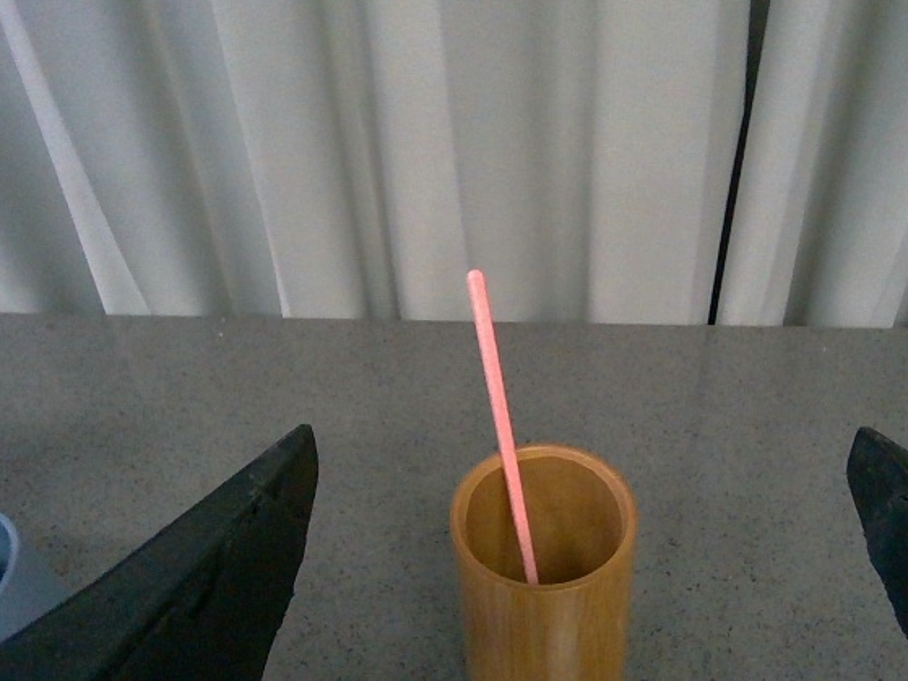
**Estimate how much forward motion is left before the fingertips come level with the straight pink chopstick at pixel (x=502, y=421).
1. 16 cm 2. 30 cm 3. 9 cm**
1

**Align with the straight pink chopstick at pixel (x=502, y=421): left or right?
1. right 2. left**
2

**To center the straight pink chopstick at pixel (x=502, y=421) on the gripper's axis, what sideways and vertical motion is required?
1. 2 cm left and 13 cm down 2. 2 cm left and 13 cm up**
1

